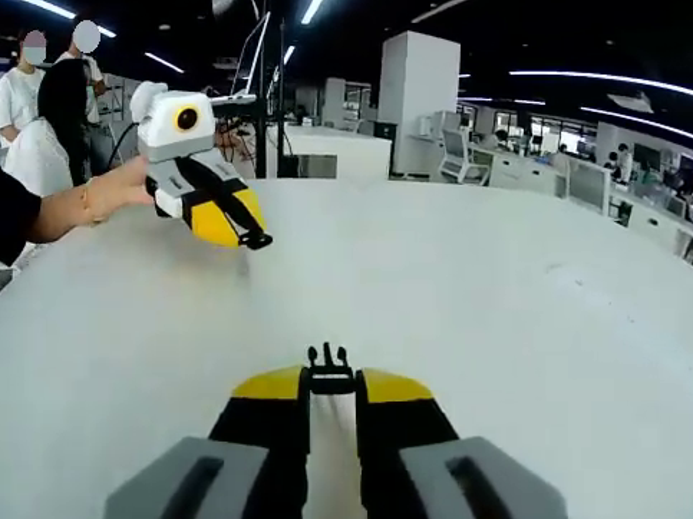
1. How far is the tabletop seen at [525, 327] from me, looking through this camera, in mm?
About 205 mm.
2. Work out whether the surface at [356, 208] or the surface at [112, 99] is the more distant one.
The surface at [112, 99].
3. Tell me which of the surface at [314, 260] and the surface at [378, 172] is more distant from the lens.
The surface at [378, 172].
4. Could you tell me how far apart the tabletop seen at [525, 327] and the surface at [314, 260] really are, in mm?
About 195 mm.
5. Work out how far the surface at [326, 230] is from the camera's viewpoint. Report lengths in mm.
About 356 mm.
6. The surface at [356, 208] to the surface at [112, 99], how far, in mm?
About 5927 mm.
